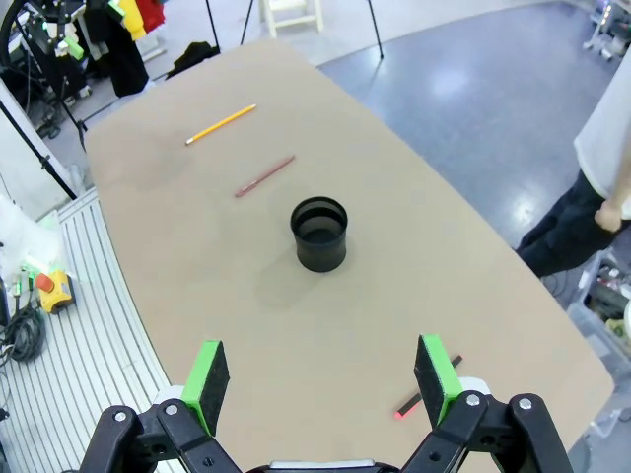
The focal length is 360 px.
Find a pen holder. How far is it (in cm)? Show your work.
Position in the image: (318, 221)
Edge pixels: (318, 197), (318, 271)
Apparent span = 271 - 197 = 74 px
Actual span ~ 11.6 cm
Depth = focal length * actual span / apparent span = 360 * 11.6 / 74 = 56.4 cm
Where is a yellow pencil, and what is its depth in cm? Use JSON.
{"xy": [248, 108], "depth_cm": 76.7}
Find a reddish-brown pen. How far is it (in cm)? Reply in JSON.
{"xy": [286, 162], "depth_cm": 69.1}
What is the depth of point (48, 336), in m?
0.679
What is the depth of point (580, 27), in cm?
281.7
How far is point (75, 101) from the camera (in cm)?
232.7
